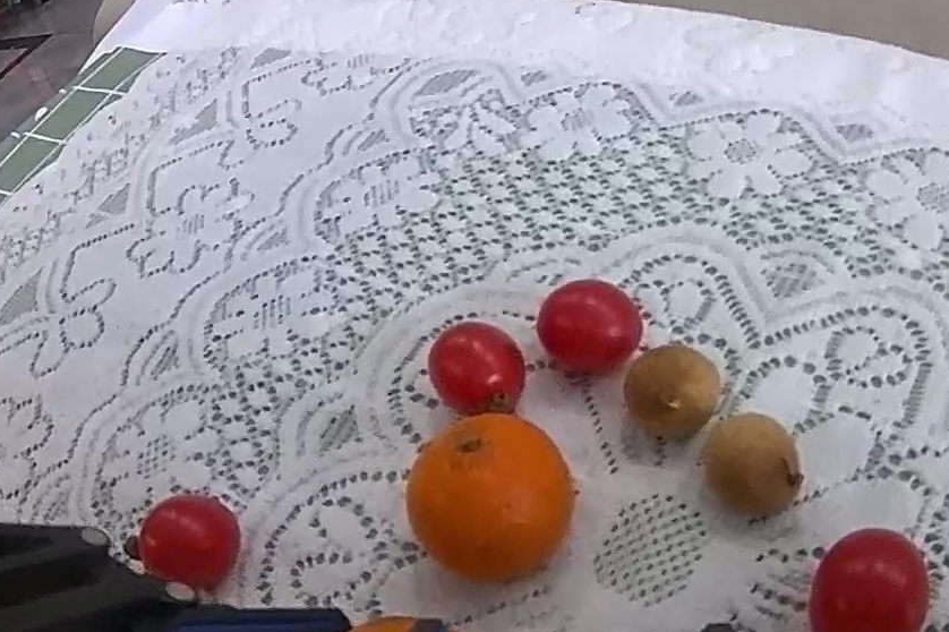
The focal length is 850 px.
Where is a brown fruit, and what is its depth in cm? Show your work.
Pixel: (751, 457)
Edge pixels: (739, 413), (763, 516)
Size in the image = √((763 - 739)² + (516 - 413)²) = 106 px
Real size ≈ 2.9 cm
Distance = focal length · real size / size in the image = 850 · 2.9 / 106 = 23.3 cm
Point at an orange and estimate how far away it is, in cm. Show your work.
Pixel: (486, 487)
Edge pixels: (445, 429), (537, 568)
Size in the image = √((537 - 445)² + (568 - 429)²) = 167 px
Real size ≈ 4.4 cm
Distance = focal length · real size / size in the image = 850 · 4.4 / 167 = 22.4 cm
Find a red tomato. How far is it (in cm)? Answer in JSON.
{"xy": [870, 589], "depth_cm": 19.3}
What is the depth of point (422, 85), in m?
0.394
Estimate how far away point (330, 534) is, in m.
0.255
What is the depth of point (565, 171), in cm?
33.6
